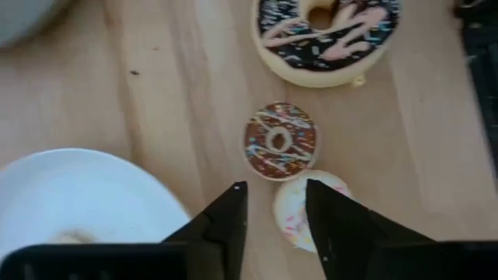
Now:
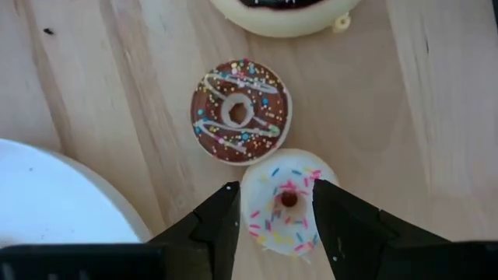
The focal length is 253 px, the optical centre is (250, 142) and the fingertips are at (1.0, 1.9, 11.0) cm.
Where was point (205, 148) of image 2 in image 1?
[253, 167]
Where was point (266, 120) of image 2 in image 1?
[301, 147]
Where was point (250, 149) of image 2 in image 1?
[288, 169]
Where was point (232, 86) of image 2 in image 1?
[276, 121]
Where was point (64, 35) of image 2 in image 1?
[146, 75]
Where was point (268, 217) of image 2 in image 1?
[298, 221]
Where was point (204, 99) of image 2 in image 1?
[255, 130]
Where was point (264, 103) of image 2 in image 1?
[300, 135]
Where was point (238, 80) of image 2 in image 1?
[281, 117]
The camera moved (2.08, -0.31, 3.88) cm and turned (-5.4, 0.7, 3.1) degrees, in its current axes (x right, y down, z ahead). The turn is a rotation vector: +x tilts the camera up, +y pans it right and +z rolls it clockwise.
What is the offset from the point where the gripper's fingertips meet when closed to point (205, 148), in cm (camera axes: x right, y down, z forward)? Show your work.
Same point in image 1: (253, 167)
Lens distortion: small
With the camera's turn undone = (253, 167) rotated by (5.4, -0.7, -3.1) degrees = (251, 143)
Disparity in x = 251 - 205 = 46 px
Pixels from centre = 251 - 250 = 1 px
Depth = (focal length · move right - pixels from centre · move ahead) / disparity = (253 · 2.08 - 1 · 3.88) / 46 = (526.24 - 3.88) / 46 = 522.36 / 46 = 11.4 cm
Right of the camera = (x - centre x) · depth / focal length = (205 - 250) · 11.4 / 253 = -2.0 cm
Down from the camera = (y - centre y) · depth / focal length = (148 - 142) · 11.4 / 253 = 0.3 cm
Offset = (right, down, depth) - fingertips = (-2.0, 0.3, 11.4) - (1.0, 1.9, 11.0) = (-3.0, -1.6, 0.4) cm
Is that point where the fingertips would close? maybe
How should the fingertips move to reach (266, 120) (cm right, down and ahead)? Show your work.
Same point in image 1: (301, 147)
Lens distortion: small
With the camera's turn undone = (301, 147) rotated by (5.4, -0.7, -3.1) degrees = (297, 120)
Disparity in x = 297 - 266 = 31 px
Pixels from centre = 297 - 250 = 47 px
Depth = (focal length · move right - pixels from centre · move ahead) / disparity = (253 · 2.08 - 47 · 3.88) / 31 = (526.24 - 182.36) / 31 = 343.88 / 31 = 11.1 cm
Right of the camera = (x - centre x) · depth / focal length = (266 - 250) · 11.1 / 253 = 0.7 cm
Down from the camera = (y - centre y) · depth / focal length = (120 - 142) · 11.1 / 253 = -1.0 cm
Offset = (right, down, depth) - fingertips = (0.7, -1.0, 11.1) - (1.0, 1.9, 11.0) = (-0.3, -2.9, 0.1) cm
Is that point where the fingertips would close? no
